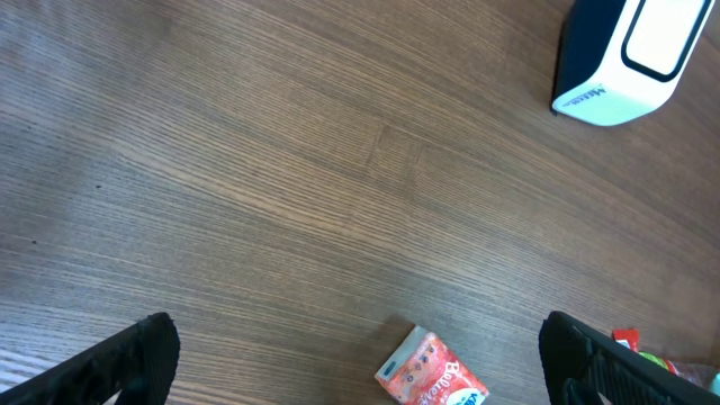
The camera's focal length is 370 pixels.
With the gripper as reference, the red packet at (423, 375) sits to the right.
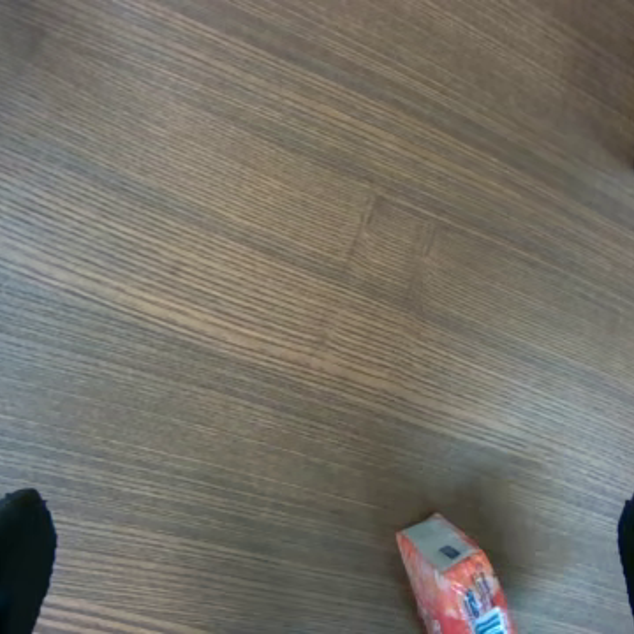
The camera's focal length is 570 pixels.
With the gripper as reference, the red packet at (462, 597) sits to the right.
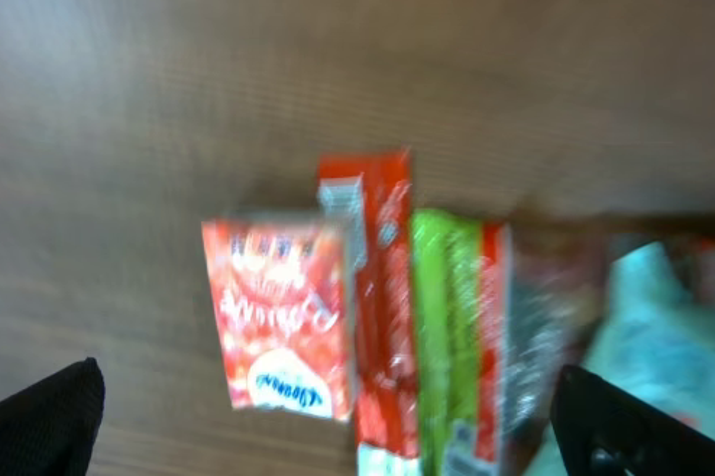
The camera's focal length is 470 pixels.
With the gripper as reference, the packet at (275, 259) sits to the left.
